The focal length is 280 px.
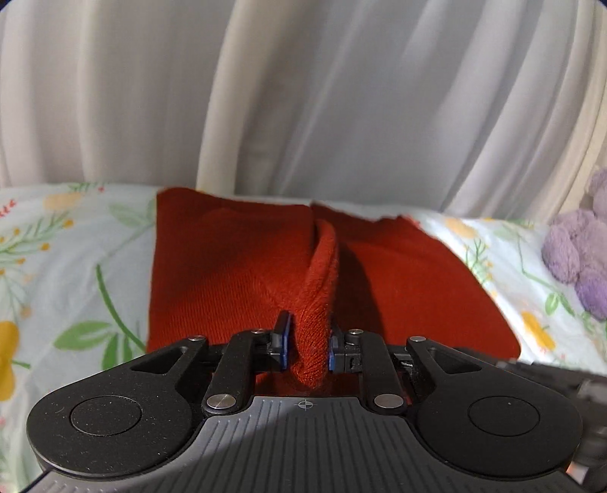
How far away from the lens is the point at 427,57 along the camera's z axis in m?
0.329

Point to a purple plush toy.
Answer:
(581,258)

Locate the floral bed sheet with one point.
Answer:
(57, 266)

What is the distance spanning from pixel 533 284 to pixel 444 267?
24.2cm

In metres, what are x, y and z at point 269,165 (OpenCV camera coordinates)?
(-0.052, -0.129, 0.420)

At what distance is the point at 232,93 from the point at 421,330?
32.6cm

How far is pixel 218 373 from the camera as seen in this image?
72mm

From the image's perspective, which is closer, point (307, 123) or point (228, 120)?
point (228, 120)

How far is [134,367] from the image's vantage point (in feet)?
0.227

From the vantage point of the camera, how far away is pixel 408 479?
0.119 ft

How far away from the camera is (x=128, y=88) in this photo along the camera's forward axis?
0.881 feet

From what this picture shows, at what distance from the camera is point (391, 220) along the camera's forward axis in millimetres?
379

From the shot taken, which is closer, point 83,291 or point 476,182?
point 83,291

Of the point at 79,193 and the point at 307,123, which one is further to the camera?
the point at 307,123

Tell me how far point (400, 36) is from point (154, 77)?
1.120ft

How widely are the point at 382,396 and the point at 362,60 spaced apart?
0.406 metres

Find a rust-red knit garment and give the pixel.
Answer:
[228,273]

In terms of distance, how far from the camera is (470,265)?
359 millimetres

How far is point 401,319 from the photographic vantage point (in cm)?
23.2

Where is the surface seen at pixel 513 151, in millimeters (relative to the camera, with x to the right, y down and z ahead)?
(449, -211, 457)
